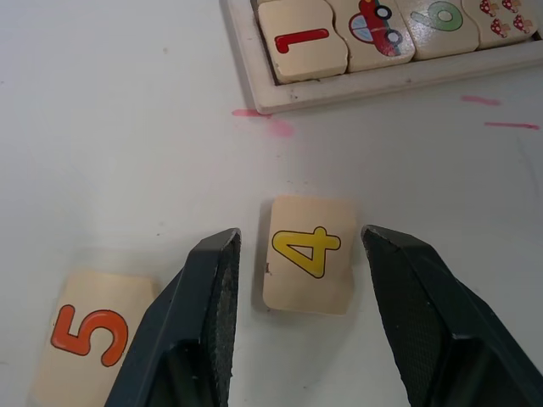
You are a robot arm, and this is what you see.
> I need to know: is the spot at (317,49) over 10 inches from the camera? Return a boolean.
False
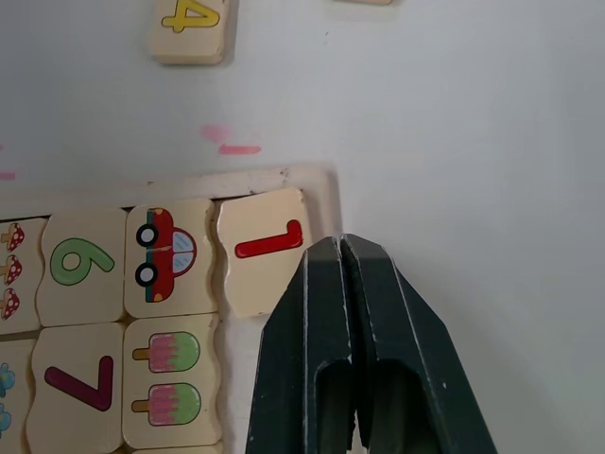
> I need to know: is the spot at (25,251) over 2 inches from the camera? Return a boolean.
True
